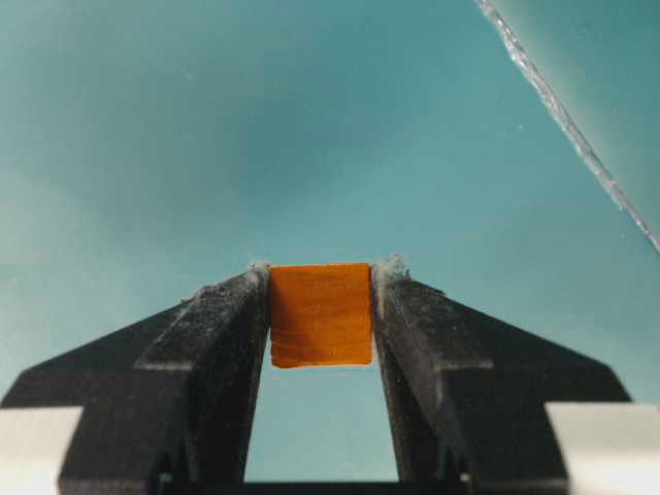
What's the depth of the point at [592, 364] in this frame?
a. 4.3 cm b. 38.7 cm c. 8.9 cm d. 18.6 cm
c
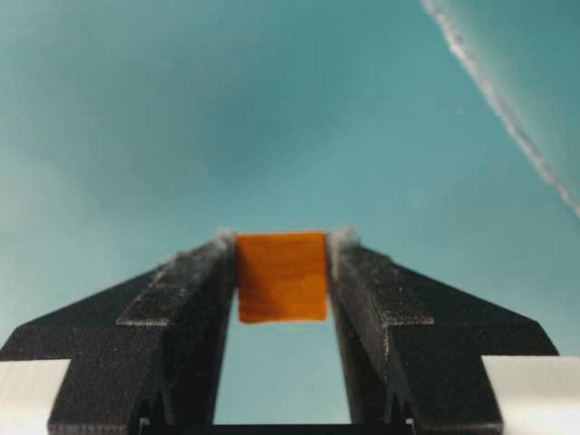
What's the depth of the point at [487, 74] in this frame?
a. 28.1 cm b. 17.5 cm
a
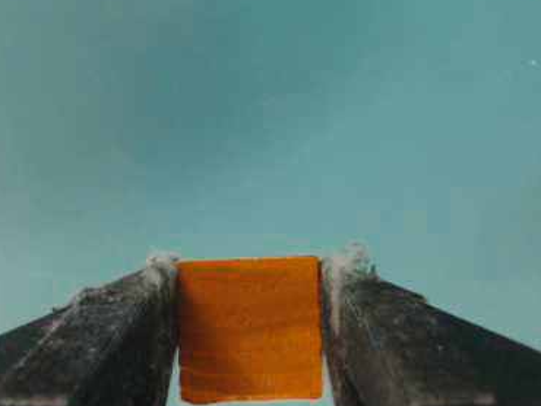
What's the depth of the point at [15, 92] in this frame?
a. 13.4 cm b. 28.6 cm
b
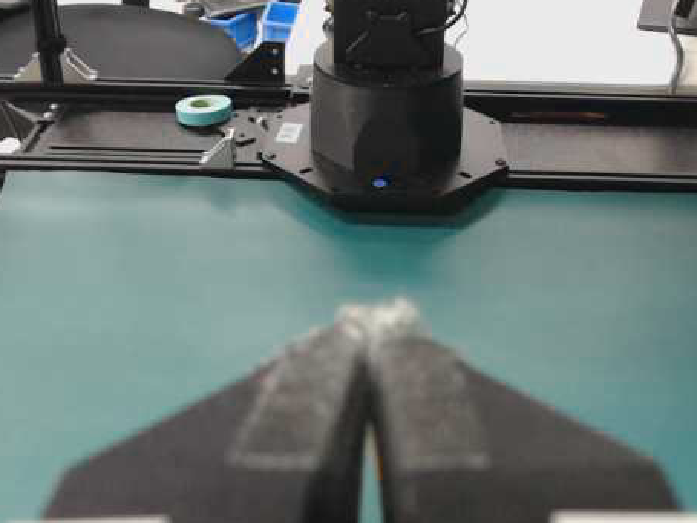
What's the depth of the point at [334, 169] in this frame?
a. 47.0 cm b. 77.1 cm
b
